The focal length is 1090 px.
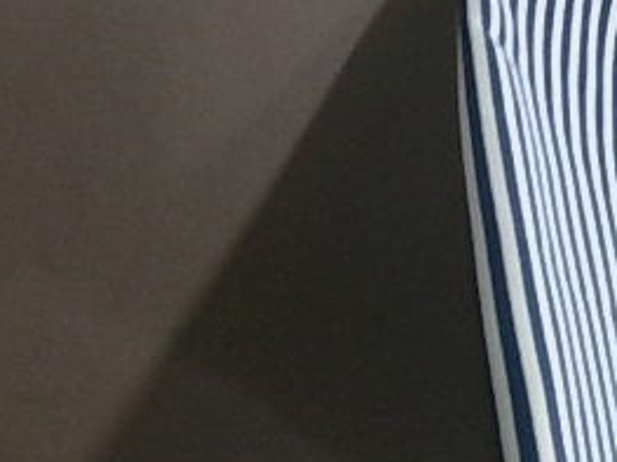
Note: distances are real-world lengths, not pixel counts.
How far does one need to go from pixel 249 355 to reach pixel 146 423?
0.03m

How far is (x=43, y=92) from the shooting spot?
269 mm

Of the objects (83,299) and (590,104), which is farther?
(590,104)

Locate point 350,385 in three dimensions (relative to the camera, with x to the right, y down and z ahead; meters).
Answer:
(0.011, 0.039, 0.280)

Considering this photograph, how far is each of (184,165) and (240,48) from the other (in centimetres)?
3.3

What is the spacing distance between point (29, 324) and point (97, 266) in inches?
0.78

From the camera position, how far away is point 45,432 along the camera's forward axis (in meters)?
0.27

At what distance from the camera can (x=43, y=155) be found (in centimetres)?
26.9

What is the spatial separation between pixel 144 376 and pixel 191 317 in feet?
0.06

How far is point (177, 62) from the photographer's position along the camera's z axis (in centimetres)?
27.5

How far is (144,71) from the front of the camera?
0.27 metres

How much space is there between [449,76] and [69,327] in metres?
0.11

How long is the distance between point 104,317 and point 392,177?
3.08 inches

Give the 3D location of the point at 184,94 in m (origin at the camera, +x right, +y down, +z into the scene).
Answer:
(-0.030, -0.033, 0.275)

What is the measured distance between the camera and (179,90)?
275 millimetres

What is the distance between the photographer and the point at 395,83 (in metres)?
0.28

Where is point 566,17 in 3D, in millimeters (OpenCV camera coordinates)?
(70, -59, 292)

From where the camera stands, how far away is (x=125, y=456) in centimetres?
27.0

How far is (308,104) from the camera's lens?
0.918 ft

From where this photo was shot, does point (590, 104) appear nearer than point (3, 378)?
No
